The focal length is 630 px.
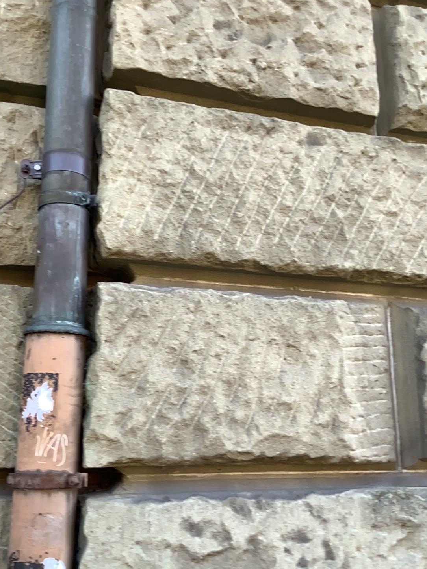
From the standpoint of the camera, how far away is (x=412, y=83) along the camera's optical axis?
6.61ft

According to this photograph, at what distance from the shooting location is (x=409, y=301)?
1.91 metres

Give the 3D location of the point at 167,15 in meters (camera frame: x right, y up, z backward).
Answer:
(-0.13, 0.75, -1.75)

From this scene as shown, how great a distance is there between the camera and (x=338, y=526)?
1558mm

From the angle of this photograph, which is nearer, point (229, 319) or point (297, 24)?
point (229, 319)

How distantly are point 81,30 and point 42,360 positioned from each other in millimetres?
865

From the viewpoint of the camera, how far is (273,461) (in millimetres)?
1608

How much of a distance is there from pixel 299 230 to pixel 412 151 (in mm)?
508

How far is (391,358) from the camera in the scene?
6.05 feet

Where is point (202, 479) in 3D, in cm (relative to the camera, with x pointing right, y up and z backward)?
(-3, -49, -156)

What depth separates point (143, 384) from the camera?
1479 millimetres

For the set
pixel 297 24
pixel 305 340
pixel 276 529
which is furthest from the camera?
pixel 297 24

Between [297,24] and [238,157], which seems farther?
[297,24]

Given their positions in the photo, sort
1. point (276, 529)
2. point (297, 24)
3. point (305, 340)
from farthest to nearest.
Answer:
point (297, 24) > point (305, 340) > point (276, 529)

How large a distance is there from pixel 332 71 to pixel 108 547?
1463mm

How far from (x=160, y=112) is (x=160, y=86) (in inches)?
5.1

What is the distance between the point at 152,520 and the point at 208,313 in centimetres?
50

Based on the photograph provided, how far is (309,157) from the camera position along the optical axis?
5.87ft

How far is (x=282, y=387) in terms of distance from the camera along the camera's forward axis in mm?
1593

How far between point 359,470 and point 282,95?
3.56 ft

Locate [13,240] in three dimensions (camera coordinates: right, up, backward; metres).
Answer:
(-0.51, 0.11, -1.58)

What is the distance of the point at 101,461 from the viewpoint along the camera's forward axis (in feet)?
4.71

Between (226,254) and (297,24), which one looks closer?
(226,254)
